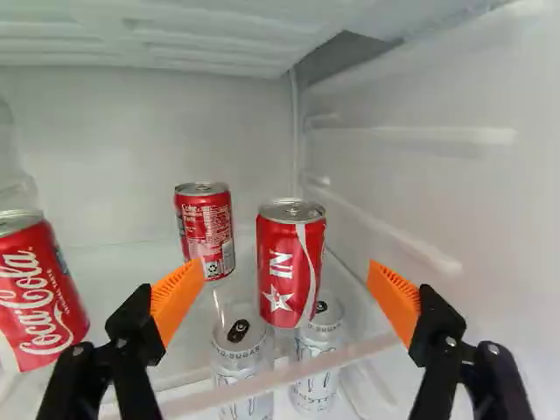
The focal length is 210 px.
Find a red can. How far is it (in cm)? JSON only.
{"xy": [290, 223], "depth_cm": 14.9}
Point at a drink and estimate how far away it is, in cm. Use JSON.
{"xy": [203, 203], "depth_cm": 20.2}
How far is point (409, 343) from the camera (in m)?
0.121
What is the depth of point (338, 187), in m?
0.266
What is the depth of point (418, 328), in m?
0.113
